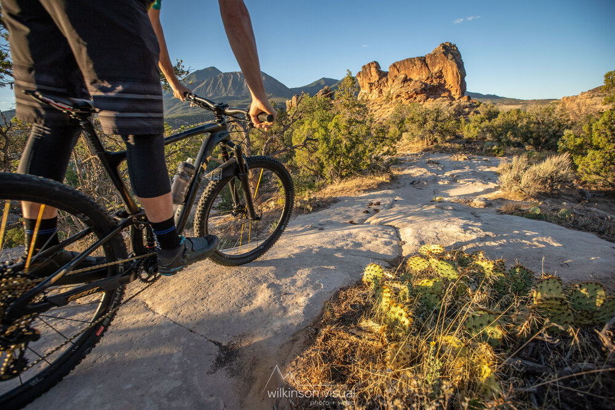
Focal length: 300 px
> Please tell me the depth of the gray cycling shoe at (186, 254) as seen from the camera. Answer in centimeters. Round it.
about 123 centimeters
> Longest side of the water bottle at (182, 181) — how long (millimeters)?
about 214 millimeters
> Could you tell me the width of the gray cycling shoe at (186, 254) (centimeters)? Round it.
about 11 centimeters
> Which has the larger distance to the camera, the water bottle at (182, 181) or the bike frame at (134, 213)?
the water bottle
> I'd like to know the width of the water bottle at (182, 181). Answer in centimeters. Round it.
about 8 centimeters
